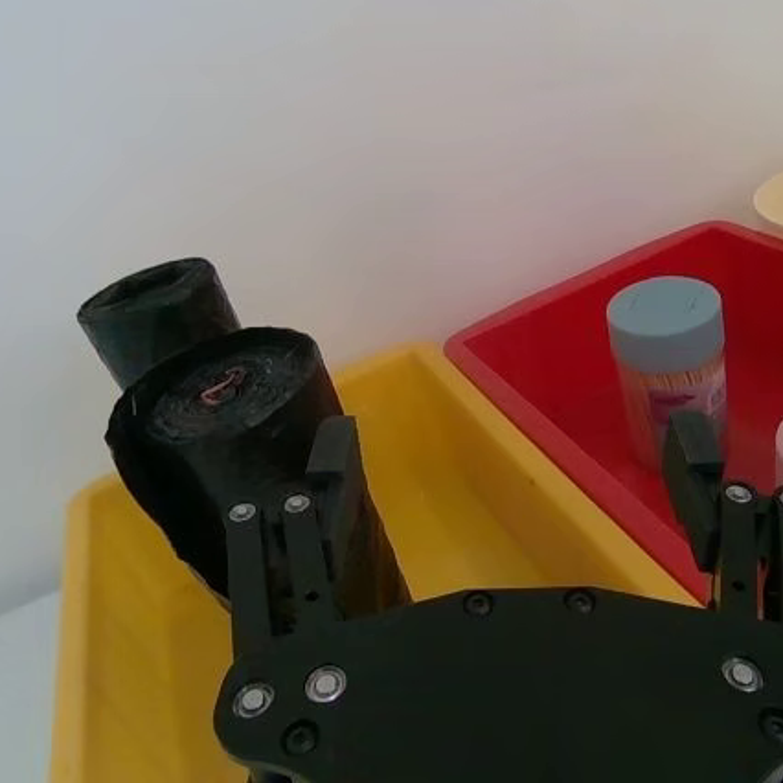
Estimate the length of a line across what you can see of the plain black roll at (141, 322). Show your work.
Actual span ≈ 4.7 cm
Edge pixels: (94, 348), (220, 282)
Span in the image = √((220 − 94)² + (348 − 282)²) = 142 px
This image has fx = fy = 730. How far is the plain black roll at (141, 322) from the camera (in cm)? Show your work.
Depth = focal length × actual span / span in the image = 730 × 4.7 / 142 = 24.2 cm
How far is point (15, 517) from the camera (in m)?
0.364
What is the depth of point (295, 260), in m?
0.370
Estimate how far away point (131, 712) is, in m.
0.255
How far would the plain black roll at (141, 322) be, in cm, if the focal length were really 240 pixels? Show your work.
Depth = focal length × actual span / span in the image = 240 × 4.7 / 142 = 7.9 cm
